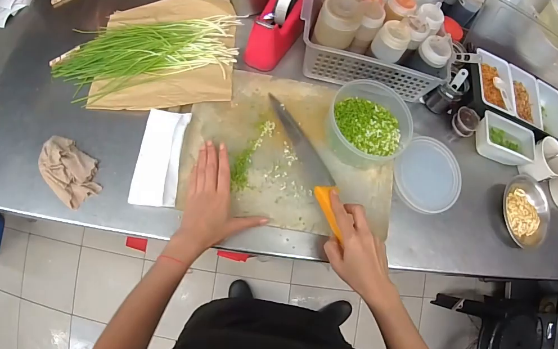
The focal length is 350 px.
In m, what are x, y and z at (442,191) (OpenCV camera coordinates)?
(0.298, 0.026, 0.581)

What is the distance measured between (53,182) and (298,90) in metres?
0.458

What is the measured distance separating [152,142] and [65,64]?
0.982 ft

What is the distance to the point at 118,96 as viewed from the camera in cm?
56.7

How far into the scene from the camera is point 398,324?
40.3 cm

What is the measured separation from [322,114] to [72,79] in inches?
19.19

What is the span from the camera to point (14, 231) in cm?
128.1

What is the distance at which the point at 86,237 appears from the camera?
1.320 metres

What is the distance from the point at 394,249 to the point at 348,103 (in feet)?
0.854

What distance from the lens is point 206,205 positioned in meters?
0.483

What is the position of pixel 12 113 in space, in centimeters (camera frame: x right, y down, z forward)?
(-54.7, -14.3, 55.1)

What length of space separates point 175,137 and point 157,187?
0.268ft

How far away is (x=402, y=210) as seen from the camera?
0.562m

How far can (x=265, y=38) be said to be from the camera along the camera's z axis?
546mm

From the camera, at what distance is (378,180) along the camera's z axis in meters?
0.565

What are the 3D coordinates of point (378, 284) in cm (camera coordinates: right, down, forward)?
(13.0, 14.2, 42.3)

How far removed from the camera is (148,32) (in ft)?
1.952
